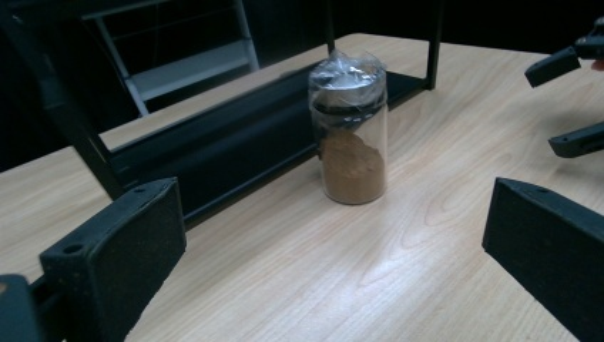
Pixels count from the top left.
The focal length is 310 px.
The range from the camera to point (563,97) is 0.4 meters.
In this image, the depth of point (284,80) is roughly 0.6 meters.
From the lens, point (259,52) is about 1.8 meters away.
